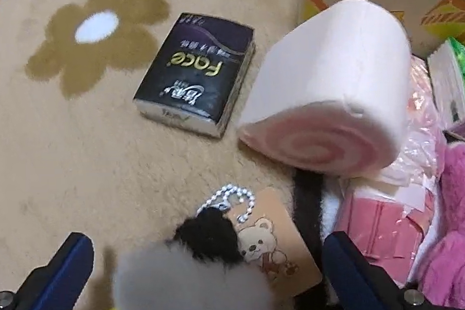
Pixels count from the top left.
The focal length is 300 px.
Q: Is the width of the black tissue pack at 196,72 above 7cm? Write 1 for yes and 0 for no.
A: 0
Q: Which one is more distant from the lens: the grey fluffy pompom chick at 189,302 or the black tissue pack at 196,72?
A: The black tissue pack
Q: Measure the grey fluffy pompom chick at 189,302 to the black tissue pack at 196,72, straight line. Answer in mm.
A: 104mm
